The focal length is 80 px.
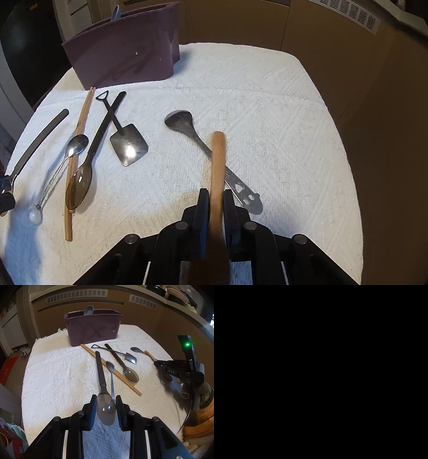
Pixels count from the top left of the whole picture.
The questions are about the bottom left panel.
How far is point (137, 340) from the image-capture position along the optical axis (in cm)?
31.8

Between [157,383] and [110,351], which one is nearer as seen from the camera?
[157,383]

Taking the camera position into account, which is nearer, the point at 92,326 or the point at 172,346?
the point at 92,326

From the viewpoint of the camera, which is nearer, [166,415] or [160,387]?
[166,415]

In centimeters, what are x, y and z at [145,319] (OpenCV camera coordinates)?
(38.8, -56.4, 61.9)

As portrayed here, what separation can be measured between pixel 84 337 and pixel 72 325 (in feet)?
0.203

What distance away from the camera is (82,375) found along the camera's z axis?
193 millimetres

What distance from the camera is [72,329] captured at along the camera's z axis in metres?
0.195

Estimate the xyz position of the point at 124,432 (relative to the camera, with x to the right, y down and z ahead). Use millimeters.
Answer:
(34, 110, 132)

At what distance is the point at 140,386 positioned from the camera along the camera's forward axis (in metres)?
0.194

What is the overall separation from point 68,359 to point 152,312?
86.5cm

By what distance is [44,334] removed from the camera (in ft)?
2.268

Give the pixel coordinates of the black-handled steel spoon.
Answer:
(105, 409)

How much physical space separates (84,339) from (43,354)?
155mm

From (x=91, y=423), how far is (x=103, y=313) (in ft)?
1.109

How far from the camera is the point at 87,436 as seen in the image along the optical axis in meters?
0.121

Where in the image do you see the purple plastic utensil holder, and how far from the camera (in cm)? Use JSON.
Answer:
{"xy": [93, 329], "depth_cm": 22.7}

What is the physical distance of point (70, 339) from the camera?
0.227 meters

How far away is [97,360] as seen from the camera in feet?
0.697
